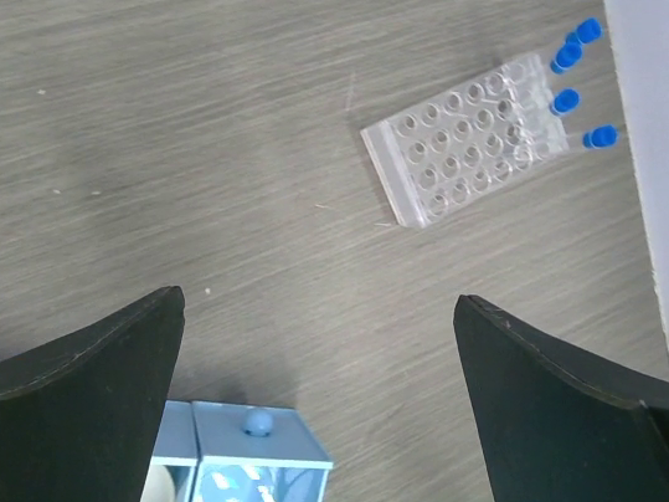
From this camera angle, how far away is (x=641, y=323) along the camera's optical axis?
0.447 metres

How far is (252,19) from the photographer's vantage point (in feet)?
1.028

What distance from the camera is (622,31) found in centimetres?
40.6

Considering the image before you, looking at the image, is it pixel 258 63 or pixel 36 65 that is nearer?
pixel 36 65

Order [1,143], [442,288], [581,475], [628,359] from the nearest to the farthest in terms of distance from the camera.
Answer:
[581,475] < [1,143] < [442,288] < [628,359]

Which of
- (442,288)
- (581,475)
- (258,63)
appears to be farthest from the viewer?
(442,288)

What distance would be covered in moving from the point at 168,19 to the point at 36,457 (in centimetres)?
28.9

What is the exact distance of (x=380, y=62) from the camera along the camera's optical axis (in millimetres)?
344

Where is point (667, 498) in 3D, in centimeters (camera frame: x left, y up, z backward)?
(-4.3, -3.2, -6.3)

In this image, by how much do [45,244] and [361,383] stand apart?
0.231 m

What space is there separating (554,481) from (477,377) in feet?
0.143

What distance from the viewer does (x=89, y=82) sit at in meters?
0.286

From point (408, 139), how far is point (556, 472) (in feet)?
0.861

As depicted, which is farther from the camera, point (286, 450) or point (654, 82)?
point (654, 82)

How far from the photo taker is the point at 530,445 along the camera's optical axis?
98 millimetres

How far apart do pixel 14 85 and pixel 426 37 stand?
0.888ft

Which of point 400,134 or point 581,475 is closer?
point 581,475

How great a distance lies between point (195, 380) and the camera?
32.1cm

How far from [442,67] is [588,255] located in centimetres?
20.6

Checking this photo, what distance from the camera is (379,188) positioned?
13.84 inches

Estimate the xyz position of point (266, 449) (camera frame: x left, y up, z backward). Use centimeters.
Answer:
(3.9, -11.4, -27.8)

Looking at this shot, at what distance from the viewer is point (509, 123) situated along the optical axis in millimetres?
352

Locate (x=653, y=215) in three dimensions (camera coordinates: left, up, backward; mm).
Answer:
(-288, 32, -440)
